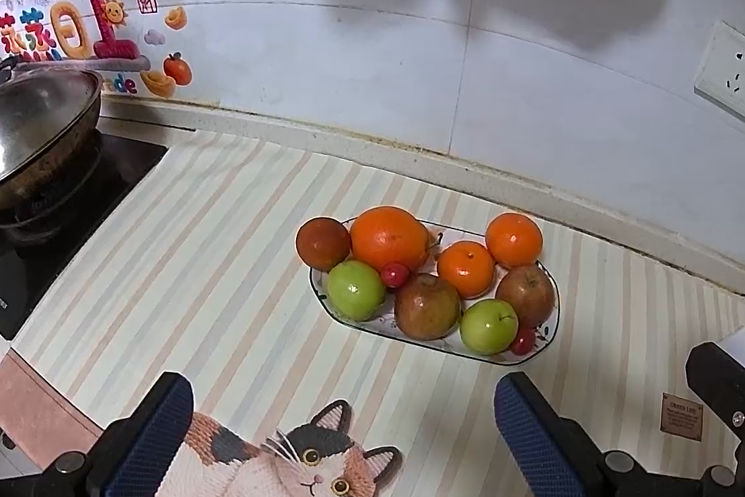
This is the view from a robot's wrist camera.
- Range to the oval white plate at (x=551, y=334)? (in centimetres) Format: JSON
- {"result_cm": 37.9}
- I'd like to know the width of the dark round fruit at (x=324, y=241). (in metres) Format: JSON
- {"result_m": 0.054}
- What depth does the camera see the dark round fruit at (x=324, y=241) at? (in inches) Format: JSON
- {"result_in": 15.9}
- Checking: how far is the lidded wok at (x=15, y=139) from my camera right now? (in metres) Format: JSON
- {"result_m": 0.409}
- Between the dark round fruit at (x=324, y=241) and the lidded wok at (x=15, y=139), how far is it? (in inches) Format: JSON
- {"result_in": 17.4}
